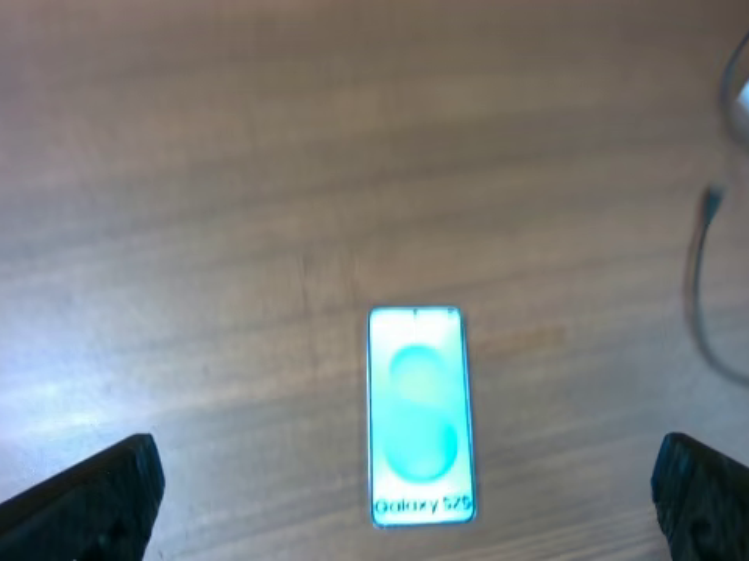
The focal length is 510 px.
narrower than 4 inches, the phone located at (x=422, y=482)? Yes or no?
Yes.
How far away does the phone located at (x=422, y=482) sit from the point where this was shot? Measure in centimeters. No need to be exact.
Around 34 centimeters.
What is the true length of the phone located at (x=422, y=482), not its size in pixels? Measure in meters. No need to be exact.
Around 0.15 meters.
